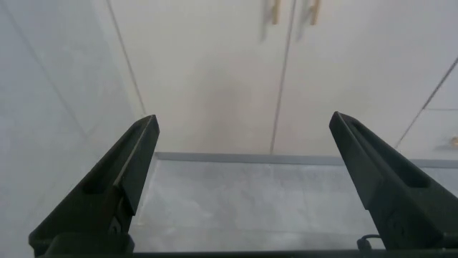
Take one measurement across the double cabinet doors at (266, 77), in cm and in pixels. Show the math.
Actual span ≈ 74.6 cm
Edges: (134, 77), (441, 77)
Apparent span = 441 - 134 = 307 px
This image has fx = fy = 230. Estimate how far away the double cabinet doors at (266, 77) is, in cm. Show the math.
Distance from the camera = focal length · actual span / apparent span = 230 · 74.6 / 307 = 55.9 cm
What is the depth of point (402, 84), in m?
0.57
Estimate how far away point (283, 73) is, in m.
0.56
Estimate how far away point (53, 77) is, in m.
0.40
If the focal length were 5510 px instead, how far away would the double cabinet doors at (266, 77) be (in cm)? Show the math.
Distance from the camera = focal length · actual span / apparent span = 5510 · 74.6 / 307 = 1338.9 cm
